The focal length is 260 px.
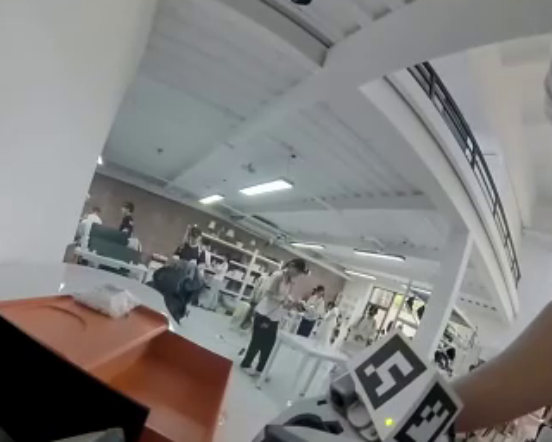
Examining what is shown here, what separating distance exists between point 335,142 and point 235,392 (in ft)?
9.506

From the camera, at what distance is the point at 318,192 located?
4216 mm

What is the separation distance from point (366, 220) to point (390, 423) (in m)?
4.378

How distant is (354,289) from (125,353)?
4776 mm

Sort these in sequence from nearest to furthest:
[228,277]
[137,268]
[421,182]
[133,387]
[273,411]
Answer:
[133,387]
[273,411]
[421,182]
[137,268]
[228,277]

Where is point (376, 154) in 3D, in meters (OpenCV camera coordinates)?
(1.048, -0.707, 2.895)

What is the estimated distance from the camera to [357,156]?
10.029 feet

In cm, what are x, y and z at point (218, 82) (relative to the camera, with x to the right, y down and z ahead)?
(-46.7, -132.3, 245.0)

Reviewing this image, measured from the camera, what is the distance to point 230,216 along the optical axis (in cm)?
456.7

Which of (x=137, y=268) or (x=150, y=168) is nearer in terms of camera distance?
(x=137, y=268)

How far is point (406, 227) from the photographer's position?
13.356 ft

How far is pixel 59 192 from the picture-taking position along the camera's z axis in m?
0.938

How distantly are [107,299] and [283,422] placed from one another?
271 millimetres

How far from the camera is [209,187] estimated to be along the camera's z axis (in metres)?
4.487

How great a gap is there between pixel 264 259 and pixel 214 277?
91.3 cm

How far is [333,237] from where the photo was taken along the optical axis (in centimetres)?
501.9

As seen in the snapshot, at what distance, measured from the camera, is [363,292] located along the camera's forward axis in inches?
177.77

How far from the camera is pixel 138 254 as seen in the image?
3435 mm

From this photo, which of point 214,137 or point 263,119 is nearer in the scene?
point 263,119

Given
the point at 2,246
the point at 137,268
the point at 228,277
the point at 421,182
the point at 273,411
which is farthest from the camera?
the point at 228,277

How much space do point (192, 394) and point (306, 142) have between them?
3.051 m

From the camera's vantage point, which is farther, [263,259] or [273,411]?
[263,259]

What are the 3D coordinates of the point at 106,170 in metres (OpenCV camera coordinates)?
(-2.719, -1.017, 3.893)
